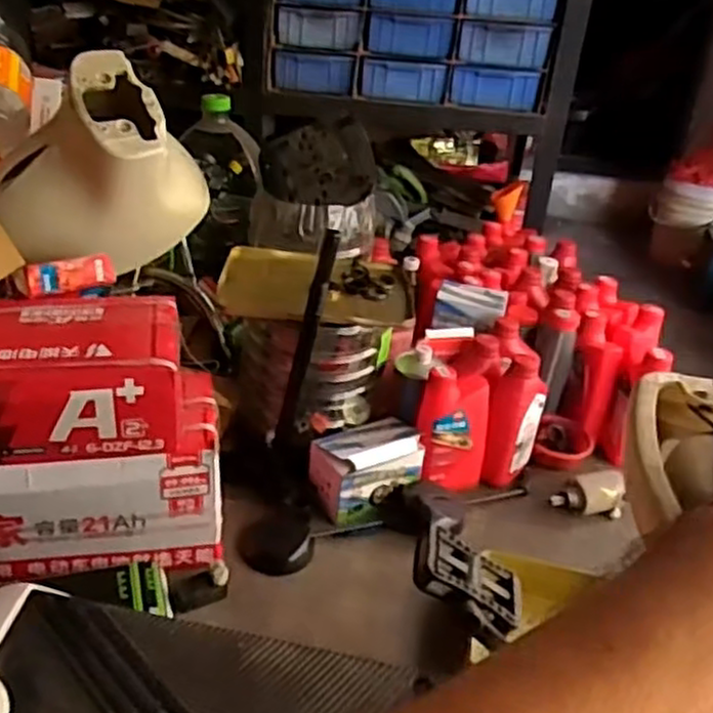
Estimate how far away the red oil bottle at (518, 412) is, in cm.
123.2
